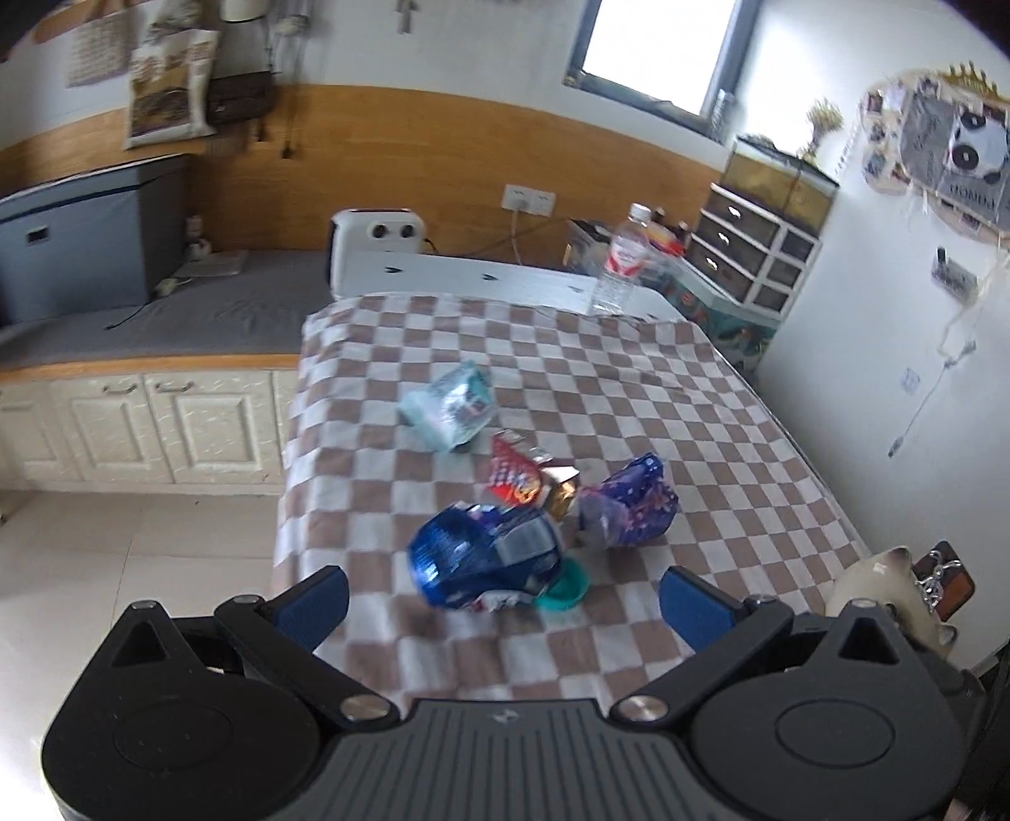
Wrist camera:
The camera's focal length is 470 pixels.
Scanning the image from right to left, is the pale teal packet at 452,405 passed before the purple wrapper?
no
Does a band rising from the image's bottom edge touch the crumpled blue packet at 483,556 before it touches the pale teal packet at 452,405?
yes
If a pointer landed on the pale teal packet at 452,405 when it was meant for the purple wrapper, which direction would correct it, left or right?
right
